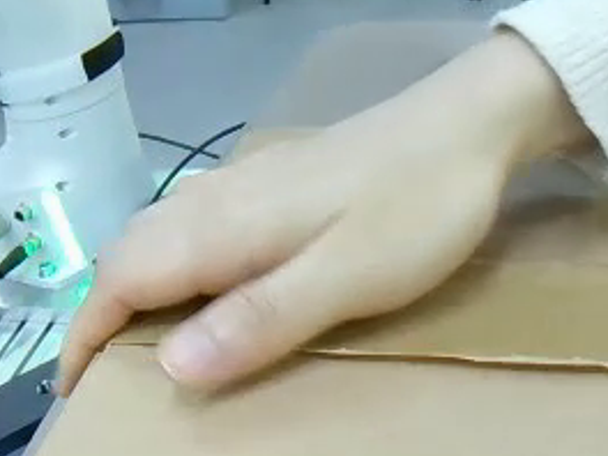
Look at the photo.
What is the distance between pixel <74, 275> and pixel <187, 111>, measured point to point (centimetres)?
About 221.2 cm
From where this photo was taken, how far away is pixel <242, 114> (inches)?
About 109.8 in
